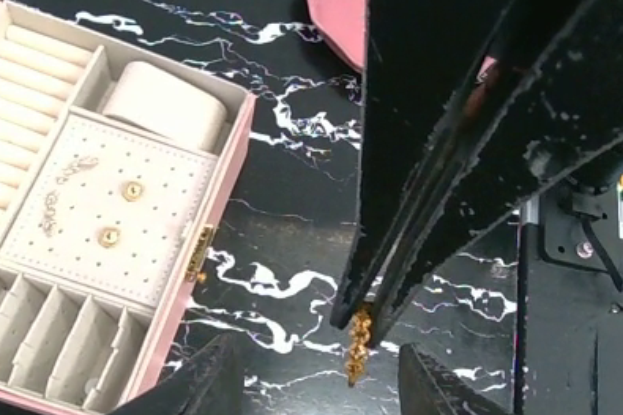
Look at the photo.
Where, right or left, would the box seen at 33,172 be in a left-right mirrored copy of the picture?
right
Which half of the photo, right or left, would you crop off to keep the gold stud seen at 111,235?
right
If the gripper slid straight sideways into the gold stud seen at 111,235, which side of the gold stud seen at 111,235, as the camera sees it, would not take the hit, left or right?
left
